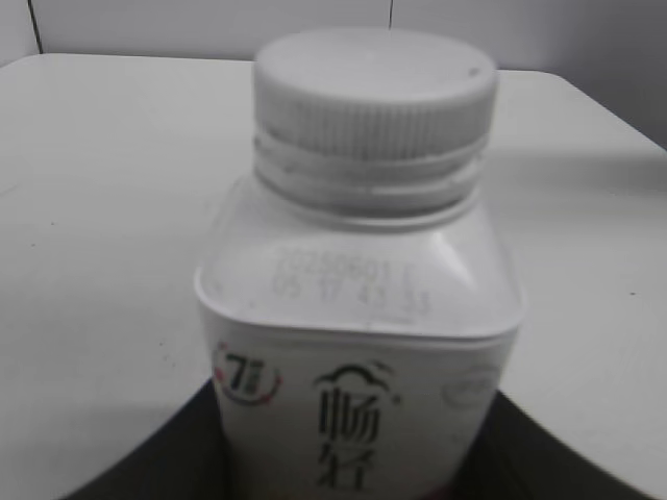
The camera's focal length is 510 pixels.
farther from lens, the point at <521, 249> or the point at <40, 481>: the point at <521, 249>
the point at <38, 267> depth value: 9.4 inches
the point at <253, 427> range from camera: 3.2 inches
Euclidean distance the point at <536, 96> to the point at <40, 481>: 19.0 inches
